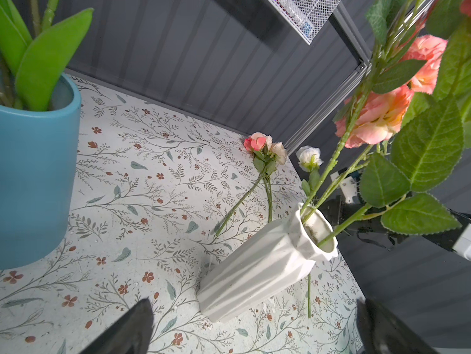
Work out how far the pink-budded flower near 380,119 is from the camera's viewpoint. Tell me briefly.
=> About 20.3 cm.
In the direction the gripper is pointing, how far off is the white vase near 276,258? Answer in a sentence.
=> It's 12.9 cm.
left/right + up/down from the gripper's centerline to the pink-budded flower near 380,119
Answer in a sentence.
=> The offset is 12.2 cm right and 5.2 cm up.
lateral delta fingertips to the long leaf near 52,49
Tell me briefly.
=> Around 13.9 cm left.
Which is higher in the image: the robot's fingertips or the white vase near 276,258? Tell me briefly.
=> In the image, the white vase near 276,258 appears higher than the robot's fingertips.
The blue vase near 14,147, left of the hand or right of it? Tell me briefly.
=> My answer: left.
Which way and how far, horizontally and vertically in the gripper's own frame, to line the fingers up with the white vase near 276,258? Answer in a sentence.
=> To line the gripper up with the white vase near 276,258 in its own frame, it should move 2.6 cm right and 9.4 cm down.
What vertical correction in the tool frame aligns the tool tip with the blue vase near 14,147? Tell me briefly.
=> Estimate: 4.6 cm up.
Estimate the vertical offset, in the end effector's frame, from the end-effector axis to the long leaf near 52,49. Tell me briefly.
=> Estimate: 10.3 cm up.
